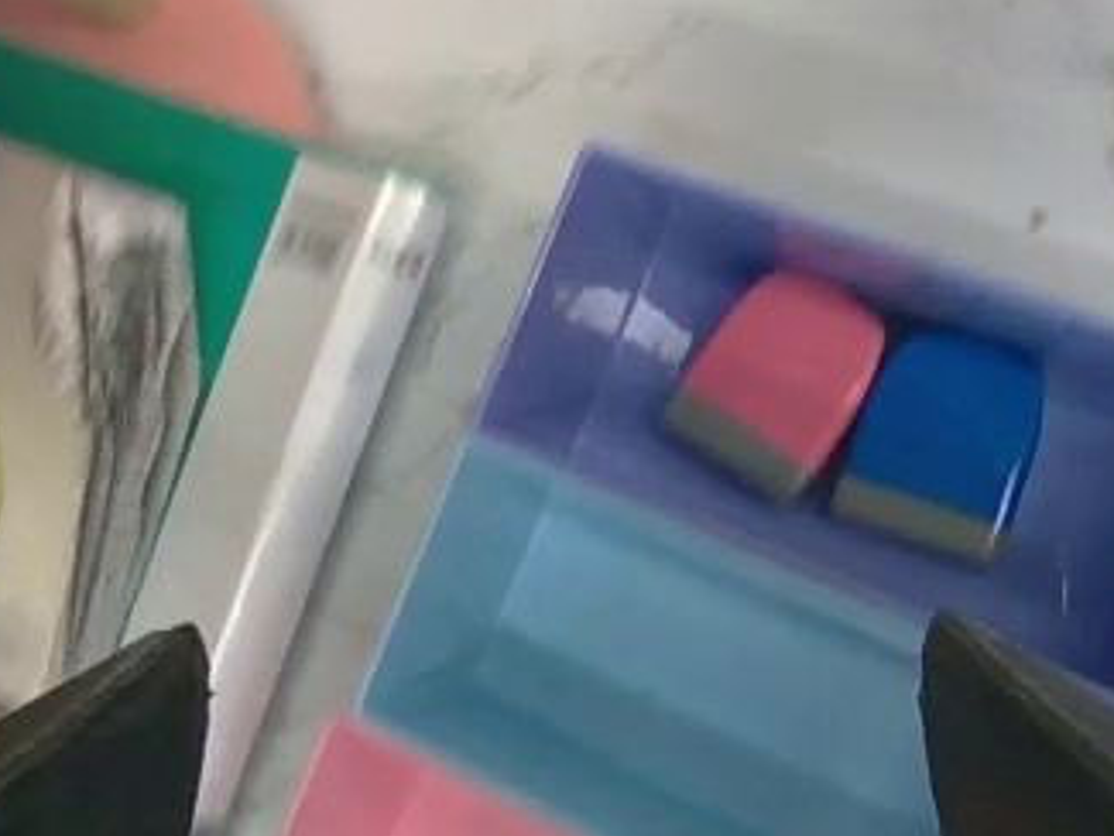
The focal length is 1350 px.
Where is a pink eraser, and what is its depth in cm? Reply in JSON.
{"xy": [779, 382], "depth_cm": 34.2}
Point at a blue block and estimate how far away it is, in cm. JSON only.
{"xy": [940, 443], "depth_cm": 32.9}
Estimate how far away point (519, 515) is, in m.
0.369
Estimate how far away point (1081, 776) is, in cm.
10.1
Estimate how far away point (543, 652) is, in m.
0.382
